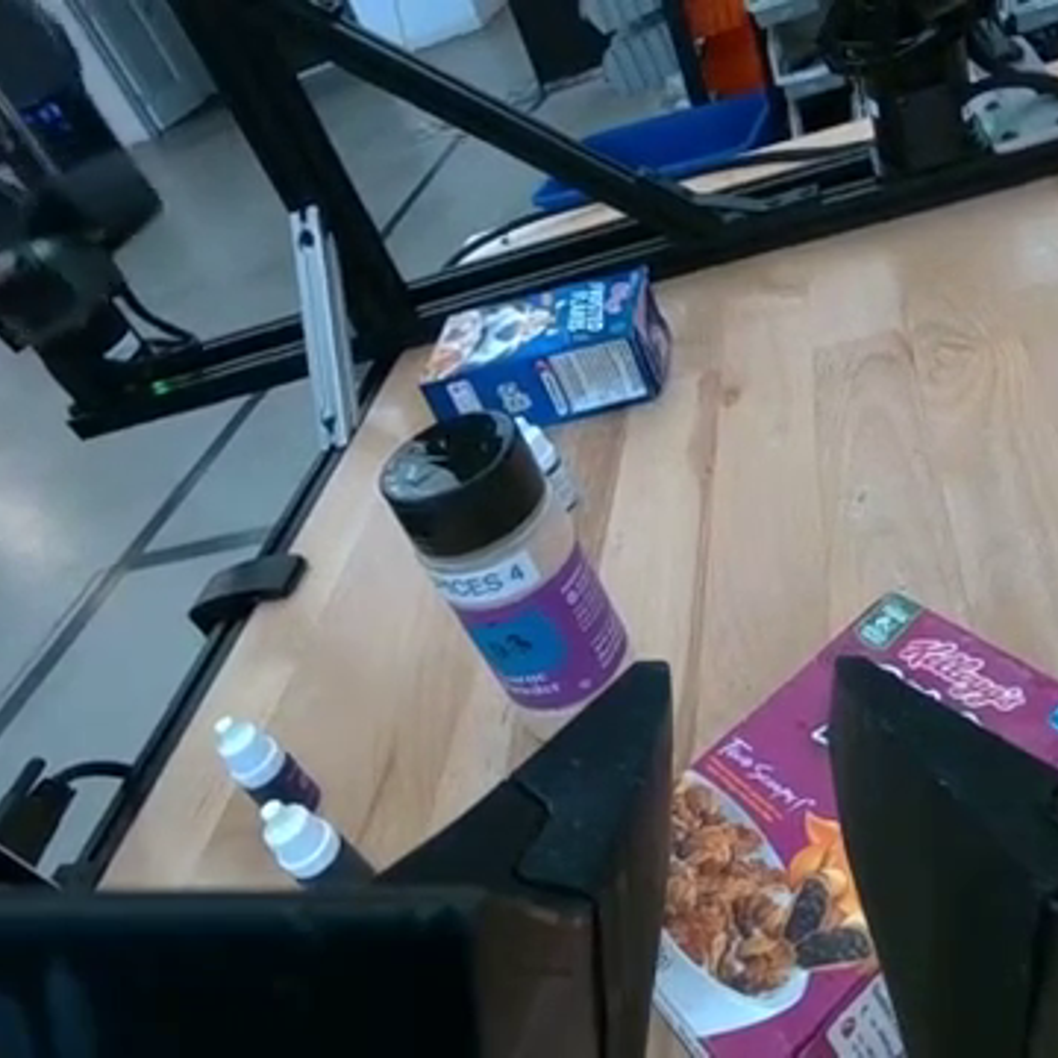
(1) What's the real length of the Raisin Bran box @ x=553, y=357, longest dimension?
Solution: 13 centimeters
